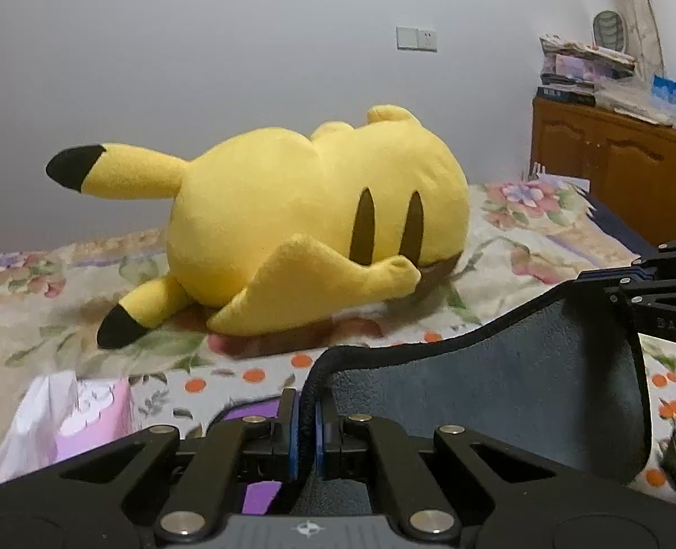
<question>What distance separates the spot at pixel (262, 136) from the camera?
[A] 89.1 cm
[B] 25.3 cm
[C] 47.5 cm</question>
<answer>[C]</answer>
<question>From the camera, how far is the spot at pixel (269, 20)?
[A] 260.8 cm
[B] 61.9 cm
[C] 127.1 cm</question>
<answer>[C]</answer>
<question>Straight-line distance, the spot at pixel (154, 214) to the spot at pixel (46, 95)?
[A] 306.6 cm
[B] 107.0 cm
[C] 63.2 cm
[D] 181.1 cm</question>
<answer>[C]</answer>
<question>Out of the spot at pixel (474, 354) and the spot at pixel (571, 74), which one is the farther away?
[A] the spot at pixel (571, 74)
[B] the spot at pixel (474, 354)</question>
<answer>[A]</answer>
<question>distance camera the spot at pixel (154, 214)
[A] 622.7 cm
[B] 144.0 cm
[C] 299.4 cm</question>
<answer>[B]</answer>
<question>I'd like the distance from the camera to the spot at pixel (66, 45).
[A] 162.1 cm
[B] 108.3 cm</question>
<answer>[B]</answer>
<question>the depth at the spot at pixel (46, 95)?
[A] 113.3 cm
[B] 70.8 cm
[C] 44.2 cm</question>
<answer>[A]</answer>
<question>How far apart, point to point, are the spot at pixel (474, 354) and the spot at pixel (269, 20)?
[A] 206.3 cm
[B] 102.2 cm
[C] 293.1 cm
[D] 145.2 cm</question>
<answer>[D]</answer>
